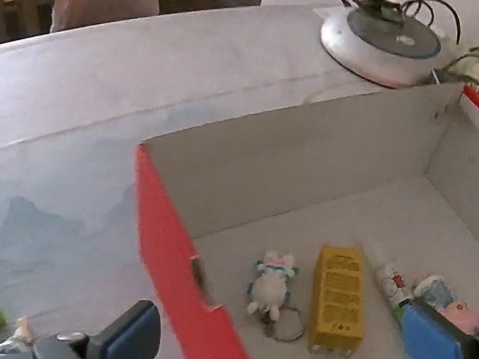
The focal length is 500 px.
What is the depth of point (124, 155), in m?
0.414
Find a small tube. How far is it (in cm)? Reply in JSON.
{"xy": [390, 283], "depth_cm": 35.0}
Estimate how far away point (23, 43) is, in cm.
49.7
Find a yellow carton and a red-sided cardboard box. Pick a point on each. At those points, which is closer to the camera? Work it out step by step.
Yellow carton: pixel (339, 307), depth ≈ 31.0 cm
Red-sided cardboard box: pixel (182, 279), depth ≈ 25.0 cm
Compare the depths: 25.0 < 31.0
Closer: red-sided cardboard box
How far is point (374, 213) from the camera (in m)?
0.417
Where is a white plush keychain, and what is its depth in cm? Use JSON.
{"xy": [275, 287], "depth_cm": 32.9}
